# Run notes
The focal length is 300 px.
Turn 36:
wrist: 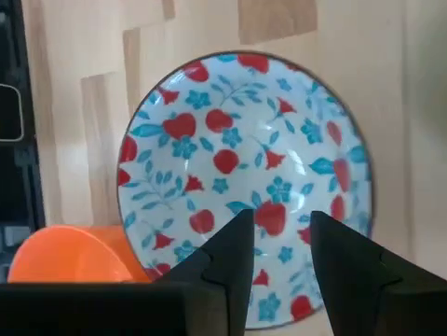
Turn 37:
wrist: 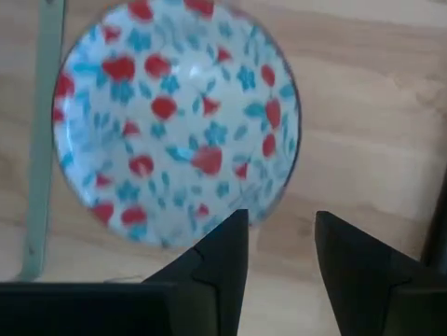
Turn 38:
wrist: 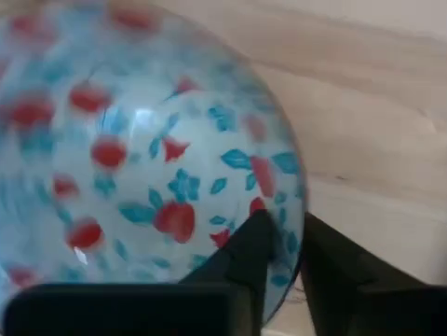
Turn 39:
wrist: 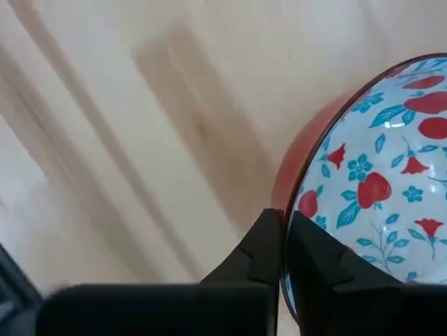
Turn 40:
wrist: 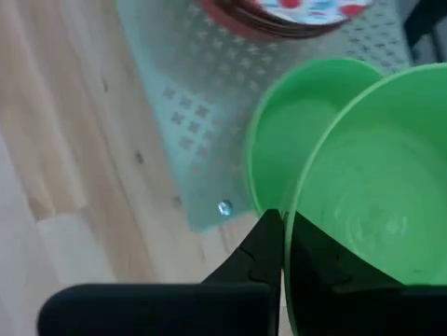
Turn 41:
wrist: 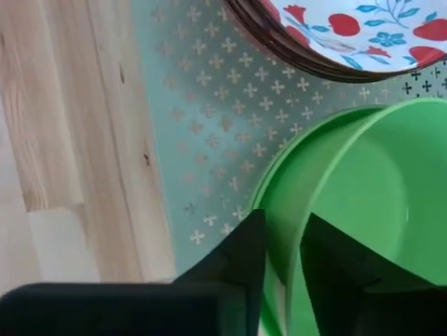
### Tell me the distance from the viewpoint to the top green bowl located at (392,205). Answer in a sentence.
The picture puts the top green bowl located at (392,205) at a depth of 14.5 cm.

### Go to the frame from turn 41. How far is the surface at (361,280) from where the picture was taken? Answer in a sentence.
The camera sees the surface at (361,280) at a depth of 5.8 cm.

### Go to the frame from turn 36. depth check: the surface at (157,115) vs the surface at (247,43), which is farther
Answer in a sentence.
As for the surface at (157,115) and the surface at (247,43), the farther away is the surface at (247,43).

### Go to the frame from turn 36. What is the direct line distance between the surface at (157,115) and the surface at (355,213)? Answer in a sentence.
The 3D distance between the surface at (157,115) and the surface at (355,213) comes to 10.1 cm.

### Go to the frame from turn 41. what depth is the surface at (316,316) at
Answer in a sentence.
The surface at (316,316) sits 8.3 cm from the camera.

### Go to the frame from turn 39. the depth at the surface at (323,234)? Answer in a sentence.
The surface at (323,234) has a depth from the camera of 8.1 cm.

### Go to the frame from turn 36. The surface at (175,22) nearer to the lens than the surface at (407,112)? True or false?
false

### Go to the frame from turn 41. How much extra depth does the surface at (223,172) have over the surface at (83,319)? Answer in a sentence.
Behind the surface at (83,319), at a greater camera distance, sits the surface at (223,172), by 12.2 cm.

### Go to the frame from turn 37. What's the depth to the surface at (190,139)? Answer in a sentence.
From the lens, the surface at (190,139) is about 19.5 cm away.

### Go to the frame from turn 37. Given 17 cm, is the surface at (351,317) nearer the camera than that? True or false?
true

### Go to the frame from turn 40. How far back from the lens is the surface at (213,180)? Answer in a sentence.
The picture puts the surface at (213,180) at a depth of 19.5 cm.

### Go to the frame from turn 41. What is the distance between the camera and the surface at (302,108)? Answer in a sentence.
The range from the camera to the surface at (302,108) is 16.8 cm.

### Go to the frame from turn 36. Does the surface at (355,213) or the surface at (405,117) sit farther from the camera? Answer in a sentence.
Between the surface at (355,213) and the surface at (405,117), the greater distance from the camera belongs to the surface at (405,117).

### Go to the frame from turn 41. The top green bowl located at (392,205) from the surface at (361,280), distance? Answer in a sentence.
From the top green bowl located at (392,205) to the surface at (361,280) it is 10.5 cm.

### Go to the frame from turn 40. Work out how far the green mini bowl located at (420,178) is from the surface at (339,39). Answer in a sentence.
In the real scene, the green mini bowl located at (420,178) and the surface at (339,39) are separated by 13.1 cm, point to point.

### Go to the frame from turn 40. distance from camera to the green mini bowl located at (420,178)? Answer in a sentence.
The depth of the green mini bowl located at (420,178) is 13.6 cm.

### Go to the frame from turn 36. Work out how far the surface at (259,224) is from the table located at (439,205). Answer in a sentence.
The distance from the surface at (259,224) to the table located at (439,205) is 9.3 cm.

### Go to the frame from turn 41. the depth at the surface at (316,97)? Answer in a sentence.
The surface at (316,97) is at a depth of 17.0 cm.

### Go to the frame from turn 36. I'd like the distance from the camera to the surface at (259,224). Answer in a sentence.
The picture puts the surface at (259,224) at a depth of 17.0 cm.

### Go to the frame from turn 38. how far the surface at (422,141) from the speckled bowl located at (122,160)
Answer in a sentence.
The segment joining the surface at (422,141) and the speckled bowl located at (122,160) has a length of 13.4 cm.

